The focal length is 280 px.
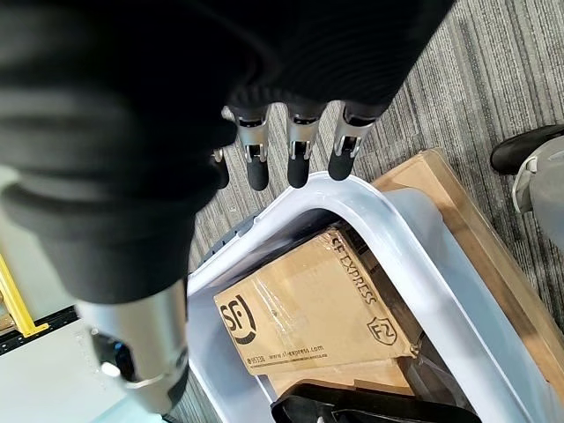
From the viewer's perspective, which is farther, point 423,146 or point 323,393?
point 423,146

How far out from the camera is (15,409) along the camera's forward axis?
114.6 centimetres

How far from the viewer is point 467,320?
190 mm

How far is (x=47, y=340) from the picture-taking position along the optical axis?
125.6 centimetres

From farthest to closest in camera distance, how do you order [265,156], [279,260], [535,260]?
[535,260]
[279,260]
[265,156]

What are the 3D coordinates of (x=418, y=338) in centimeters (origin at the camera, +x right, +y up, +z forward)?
(14.5, -11.0, 26.9)

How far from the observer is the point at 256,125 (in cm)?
13.4

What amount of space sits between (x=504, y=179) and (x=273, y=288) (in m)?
0.496

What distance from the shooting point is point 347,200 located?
204mm

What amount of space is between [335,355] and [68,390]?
149.7cm

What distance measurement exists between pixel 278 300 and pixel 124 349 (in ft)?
0.958

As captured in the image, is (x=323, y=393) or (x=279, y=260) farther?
(x=323, y=393)

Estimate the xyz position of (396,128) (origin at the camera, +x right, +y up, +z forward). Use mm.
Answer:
(273, 209, 595)

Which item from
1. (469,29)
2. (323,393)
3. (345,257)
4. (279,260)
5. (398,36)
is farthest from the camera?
(469,29)

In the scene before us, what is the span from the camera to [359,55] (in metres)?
0.064

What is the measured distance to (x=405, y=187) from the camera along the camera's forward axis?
1.502ft

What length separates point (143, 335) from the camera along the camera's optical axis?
0.229 feet

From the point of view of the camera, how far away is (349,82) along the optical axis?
0.071 m

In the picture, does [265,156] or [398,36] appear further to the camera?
[265,156]

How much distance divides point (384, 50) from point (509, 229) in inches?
25.43

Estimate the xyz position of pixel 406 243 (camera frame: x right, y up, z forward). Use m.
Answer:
(0.096, -0.013, 0.192)

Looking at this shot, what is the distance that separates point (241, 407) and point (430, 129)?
0.638 meters
